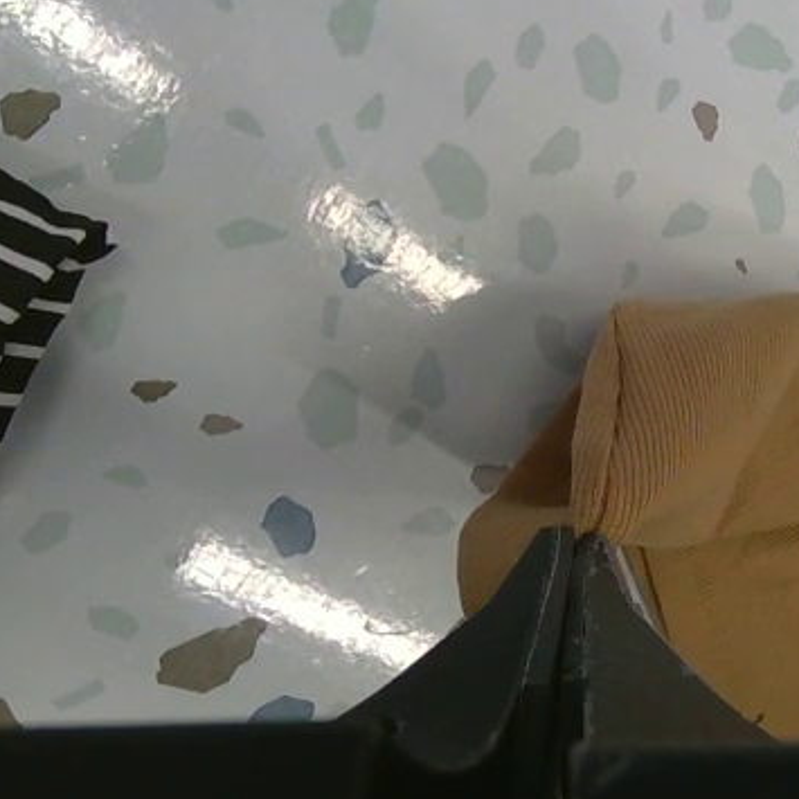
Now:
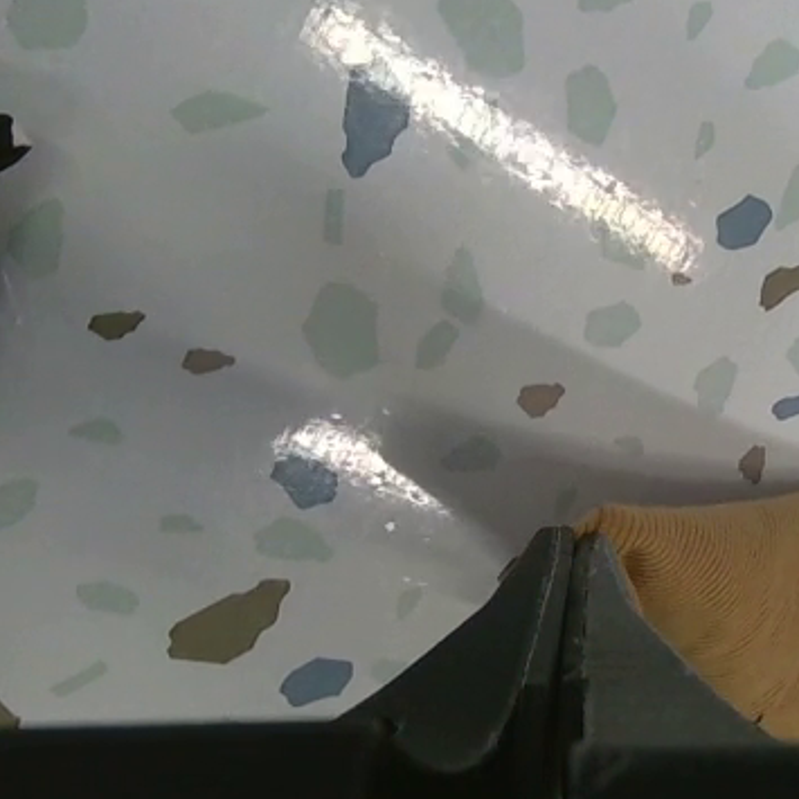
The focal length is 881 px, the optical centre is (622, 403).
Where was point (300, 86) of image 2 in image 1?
[314, 218]
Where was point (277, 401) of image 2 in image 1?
[272, 463]
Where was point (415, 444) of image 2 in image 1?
[382, 509]
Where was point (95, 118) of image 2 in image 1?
[159, 233]
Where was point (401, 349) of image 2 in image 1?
[377, 427]
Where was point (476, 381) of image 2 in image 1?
[436, 458]
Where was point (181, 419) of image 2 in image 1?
[193, 471]
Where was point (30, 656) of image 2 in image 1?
[41, 669]
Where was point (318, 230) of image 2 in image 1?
[318, 327]
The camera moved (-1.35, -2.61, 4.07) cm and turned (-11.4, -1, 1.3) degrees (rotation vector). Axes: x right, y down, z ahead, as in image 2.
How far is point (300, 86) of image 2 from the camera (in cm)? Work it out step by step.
Match in image 1: (314, 218)
Lens distortion: small
With the camera's turn undone = (314, 218) rotated by (11.4, 1, -1.3) degrees = (306, 34)
Parallax in y = 34 - 86 = -52 px
Pixels from centre = 34 - 403 = -369 px
Depth = (focal length · move down - pixels from centre · move ahead) / parallax = (881 · (-2.61) - (-369) · 4.07) / (-52) = (-2299.41 - (-1501.83)) / (-52) = -797.58 / (-52) = 15.3 cm
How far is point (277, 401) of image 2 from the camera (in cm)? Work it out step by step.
Match in image 1: (272, 463)
Lens distortion: small
With the camera's turn undone = (272, 463) rotated by (11.4, 1, -1.3) degrees = (287, 295)
Parallax in y = 295 - 401 = -106 px
Pixels from centre = 295 - 403 = -108 px
Depth = (focal length · move down - pixels from centre · move ahead) / parallax = (881 · (-2.61) - (-108) · 4.07) / (-106) = (-2299.41 - (-439.56)) / (-106) = -1859.85 / (-106) = 17.5 cm
